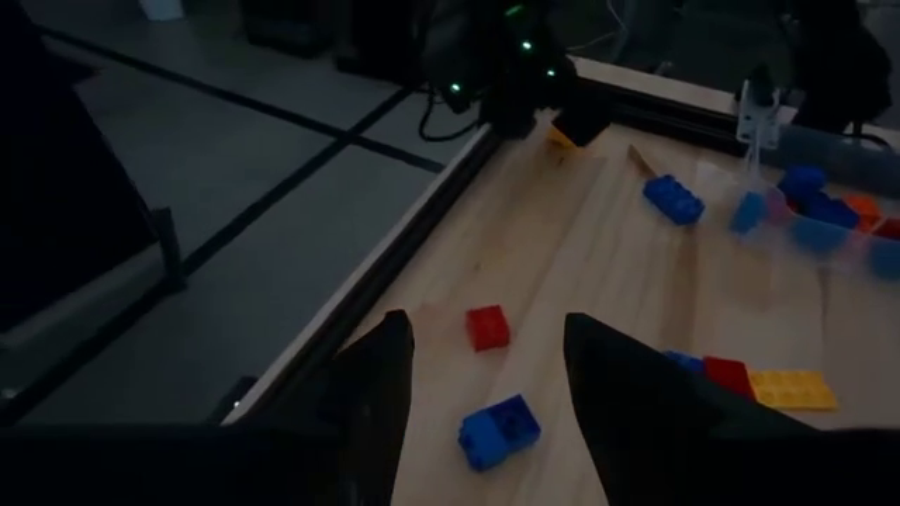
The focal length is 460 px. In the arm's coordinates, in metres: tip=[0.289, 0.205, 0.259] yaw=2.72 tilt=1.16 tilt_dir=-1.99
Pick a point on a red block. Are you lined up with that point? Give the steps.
Red block: at (485, 321)
Going straight down, the gripper lands: below the image
Error right in the image ≈ 0.018 m
Error up in the image ≈ 0.185 m
Image right, in the arm's axes = (cos(yaw), sin(yaw)) = (cos(2.72), sin(2.72)) = (-0.912, 0.409)
Image up, in the arm's axes = (-sin(yaw), cos(yaw)) = (-0.409, -0.912)
Move = error right * image right + error up * image up = 0.018 * (-0.912, 0.409) + 0.185 * (-0.409, -0.912) = (-0.092, -0.161) m
Target = tip + move = (0.289, 0.205) + (-0.092, -0.161) = (0.197, 0.044) m
Distance to move = sqrt((-0.092)^2 + (-0.161)^2) = 0.185 m
Lined up (within 0.02 m)? 0.185 >= 0.02, so no
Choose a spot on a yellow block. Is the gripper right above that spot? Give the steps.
Yellow block: at (785, 388)
Going straight down, the gripper lands: below the image
Error right in the image ≈ 0.258 m
Error up in the image ≈ 0.127 m
Image right, in the arm's axes = (cos(yaw), sin(yaw)) = (cos(2.72), sin(2.72)) = (-0.912, 0.409)
Image up, in the arm's axes = (-sin(yaw), cos(yaw)) = (-0.409, -0.912)
Move = error right * image right + error up * image up = 0.258 * (-0.912, 0.409) + 0.127 * (-0.409, -0.912) = (-0.287, -0.010) m
Target = tip + move = (0.289, 0.205) + (-0.287, -0.010) = (0.002, 0.195) m
Distance to move = sqrt((-0.287)^2 + (-0.010)^2) = 0.287 m
Lined up (within 0.02 m)? 0.287 >= 0.02, so no
